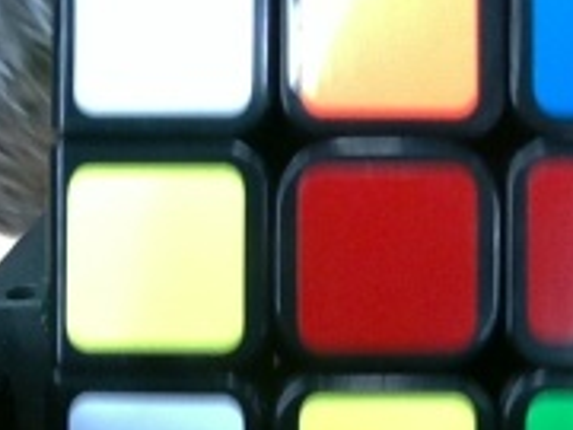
Can you tell how far the scrambled puzzle cube at column 386, row 250 is from the camera? Use a full sentence.
Looking through the camera, the scrambled puzzle cube at column 386, row 250 is about 6.5 cm away.
How much distance separates the camera from point column 421, row 14? Use a full sentence.
Measured from the camera, point column 421, row 14 is 6.4 cm away.
Length of the straight line joining the scrambled puzzle cube at column 386, row 250 and point column 498, row 144? Use a full sentence.
The distance of the scrambled puzzle cube at column 386, row 250 from point column 498, row 144 is about 1.5 cm.
From this vantage point, how far off is point column 409, row 310? Use a full sentence.
Relative to the camera, point column 409, row 310 sits at a depth of 6.4 cm.
What's the z-distance of point column 386, row 116 from the camera? Use a full sentence.
From the look of it, point column 386, row 116 is 6.4 cm from the camera.
what is distance of point column 549, row 297 to the camera
Use a full sentence.
The estimated depth of point column 549, row 297 from the camera is 6.4 cm.
What distance separates point column 498, row 144 from the camera? Use a full sentence.
Point column 498, row 144 appears at a camera distance of 6.6 cm.
